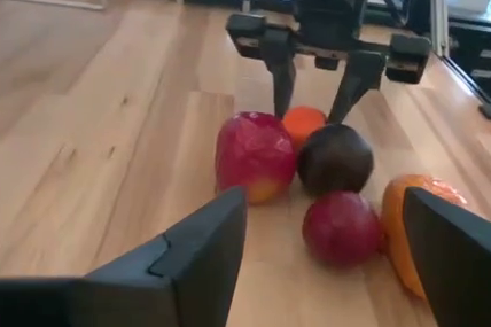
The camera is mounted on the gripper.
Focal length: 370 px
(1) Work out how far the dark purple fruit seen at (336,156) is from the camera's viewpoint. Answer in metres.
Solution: 0.260 m
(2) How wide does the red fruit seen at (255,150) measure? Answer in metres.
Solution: 0.056 m
